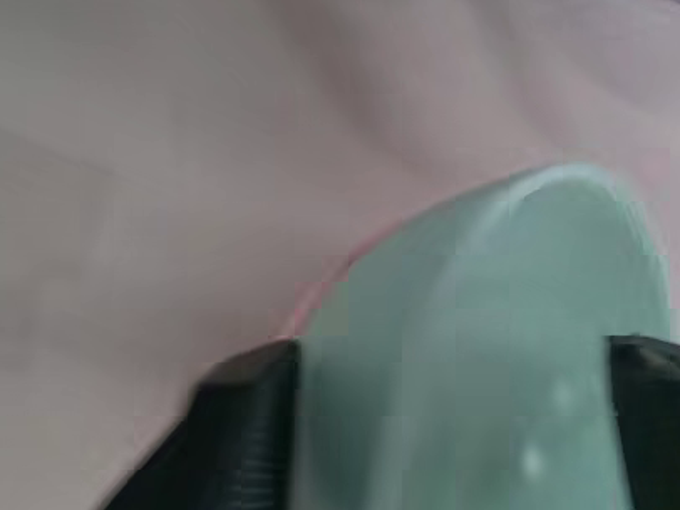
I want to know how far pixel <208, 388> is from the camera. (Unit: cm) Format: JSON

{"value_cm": 7.9}

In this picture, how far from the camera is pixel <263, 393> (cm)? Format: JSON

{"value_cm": 7.9}

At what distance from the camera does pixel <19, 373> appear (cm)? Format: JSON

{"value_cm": 15.4}

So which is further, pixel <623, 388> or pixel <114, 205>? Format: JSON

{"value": "pixel <114, 205>"}

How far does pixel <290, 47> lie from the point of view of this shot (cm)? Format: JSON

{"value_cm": 20.9}

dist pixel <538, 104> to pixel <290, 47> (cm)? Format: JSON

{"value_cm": 10.4}

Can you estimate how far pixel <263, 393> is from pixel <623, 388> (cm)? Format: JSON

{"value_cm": 5.1}

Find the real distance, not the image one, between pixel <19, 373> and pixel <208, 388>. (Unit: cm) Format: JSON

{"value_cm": 9.5}

